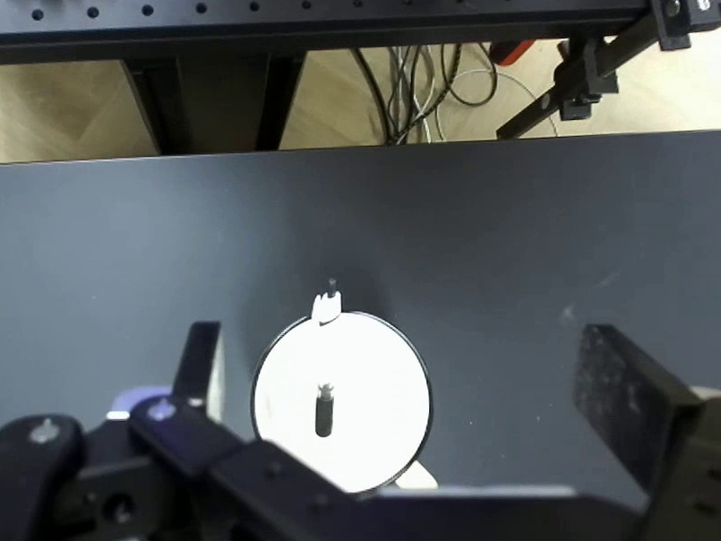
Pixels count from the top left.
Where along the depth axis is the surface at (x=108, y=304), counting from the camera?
404 mm.
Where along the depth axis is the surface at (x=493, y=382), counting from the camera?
449 mm.
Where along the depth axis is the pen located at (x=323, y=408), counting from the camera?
345 mm.
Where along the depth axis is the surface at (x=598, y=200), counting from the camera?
476 mm.
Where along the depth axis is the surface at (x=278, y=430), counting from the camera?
336 mm.
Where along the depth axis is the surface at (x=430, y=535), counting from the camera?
82 mm.
